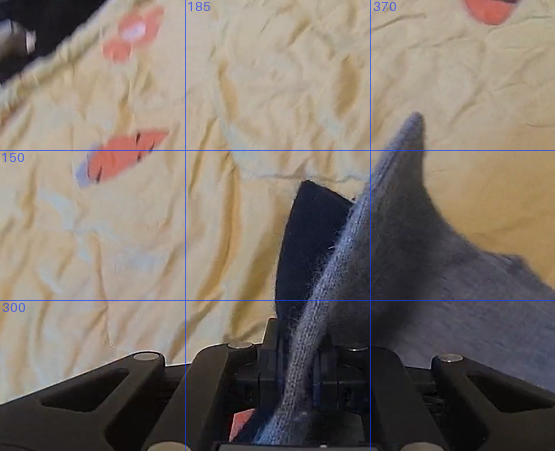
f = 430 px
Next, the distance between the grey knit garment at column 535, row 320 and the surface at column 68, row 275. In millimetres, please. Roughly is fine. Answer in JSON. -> {"result_mm": 319}
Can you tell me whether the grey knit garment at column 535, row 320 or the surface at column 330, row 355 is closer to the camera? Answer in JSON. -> {"result": "surface at column 330, row 355"}
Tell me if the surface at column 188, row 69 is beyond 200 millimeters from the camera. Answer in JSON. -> {"result": true}
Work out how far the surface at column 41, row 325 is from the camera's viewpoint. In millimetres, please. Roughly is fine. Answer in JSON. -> {"result_mm": 293}
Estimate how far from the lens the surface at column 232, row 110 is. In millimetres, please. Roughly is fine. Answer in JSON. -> {"result_mm": 340}
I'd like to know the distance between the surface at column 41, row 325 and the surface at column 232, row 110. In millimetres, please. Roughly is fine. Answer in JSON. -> {"result_mm": 230}
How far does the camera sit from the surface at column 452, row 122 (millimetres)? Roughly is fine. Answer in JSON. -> {"result_mm": 273}
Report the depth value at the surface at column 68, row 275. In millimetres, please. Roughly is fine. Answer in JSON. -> {"result_mm": 307}
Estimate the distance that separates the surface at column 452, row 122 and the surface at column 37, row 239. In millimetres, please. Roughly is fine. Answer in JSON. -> {"result_mm": 348}
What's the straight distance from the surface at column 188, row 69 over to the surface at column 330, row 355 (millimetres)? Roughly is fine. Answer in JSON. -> {"result_mm": 352}
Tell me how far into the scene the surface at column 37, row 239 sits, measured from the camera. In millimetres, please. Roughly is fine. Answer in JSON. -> {"result_mm": 339}
